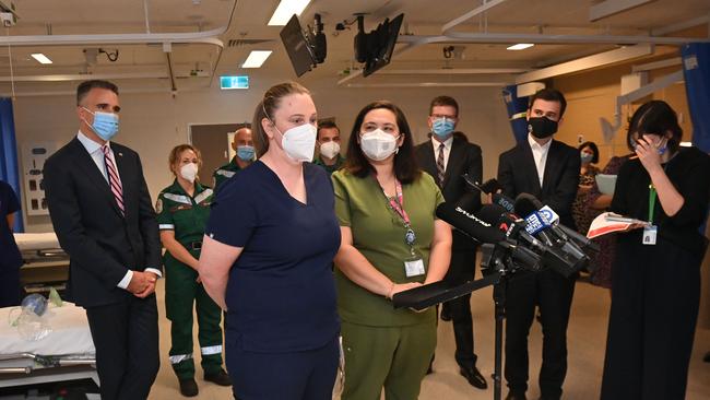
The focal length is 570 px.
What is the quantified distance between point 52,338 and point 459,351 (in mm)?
2407

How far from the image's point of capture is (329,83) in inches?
371

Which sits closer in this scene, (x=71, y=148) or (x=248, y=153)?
(x=71, y=148)

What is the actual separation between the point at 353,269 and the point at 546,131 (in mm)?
1570

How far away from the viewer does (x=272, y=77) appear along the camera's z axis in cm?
927

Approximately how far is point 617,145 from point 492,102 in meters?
2.90

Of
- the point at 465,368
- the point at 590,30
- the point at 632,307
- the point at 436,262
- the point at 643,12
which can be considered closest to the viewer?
the point at 436,262

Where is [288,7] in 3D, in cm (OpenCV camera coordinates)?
(-55, -160, 471)

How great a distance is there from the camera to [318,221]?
5.82 ft

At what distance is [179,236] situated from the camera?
3.68 m

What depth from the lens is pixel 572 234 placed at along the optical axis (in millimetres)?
1684

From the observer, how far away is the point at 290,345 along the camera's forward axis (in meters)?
1.72

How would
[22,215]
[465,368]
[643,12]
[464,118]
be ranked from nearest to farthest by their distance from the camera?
[465,368] < [643,12] < [22,215] < [464,118]

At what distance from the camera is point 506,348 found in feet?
10.5

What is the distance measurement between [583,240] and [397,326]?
2.56ft

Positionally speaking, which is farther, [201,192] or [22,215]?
[22,215]

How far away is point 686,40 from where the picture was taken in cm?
515

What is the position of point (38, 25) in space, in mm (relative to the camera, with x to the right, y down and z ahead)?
(-3039, -1674, 5438)

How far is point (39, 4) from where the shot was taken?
471 centimetres

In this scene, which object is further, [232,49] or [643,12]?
[232,49]

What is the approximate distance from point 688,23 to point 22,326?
660 centimetres

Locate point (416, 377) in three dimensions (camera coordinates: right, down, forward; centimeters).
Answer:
(24, 70, 224)

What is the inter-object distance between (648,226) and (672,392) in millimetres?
777
